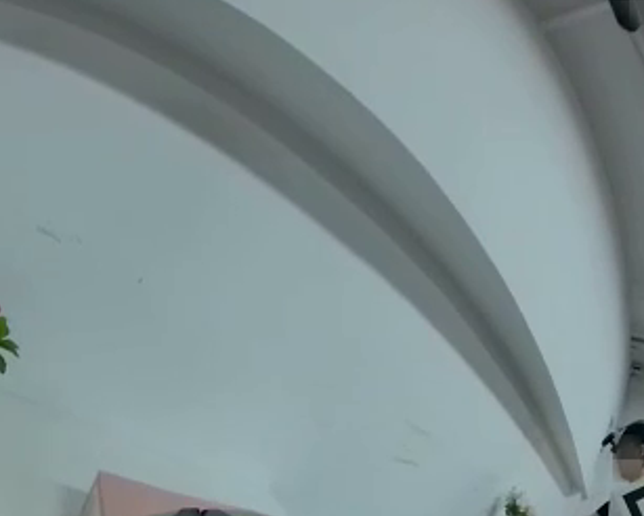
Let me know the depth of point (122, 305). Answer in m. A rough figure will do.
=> The distance between the lens and point (122, 305) is 0.47 m.
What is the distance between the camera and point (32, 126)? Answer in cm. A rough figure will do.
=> Seen from the camera, point (32, 126) lies at a depth of 42 cm.
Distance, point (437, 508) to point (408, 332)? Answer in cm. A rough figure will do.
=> The actual distance between point (437, 508) and point (408, 332) is close to 77 cm.
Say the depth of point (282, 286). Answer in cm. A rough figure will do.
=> The range from the camera to point (282, 286) is 67 cm.
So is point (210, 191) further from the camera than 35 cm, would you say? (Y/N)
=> Y
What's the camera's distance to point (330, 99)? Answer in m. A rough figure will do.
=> Looking through the camera, point (330, 99) is about 0.64 m away.
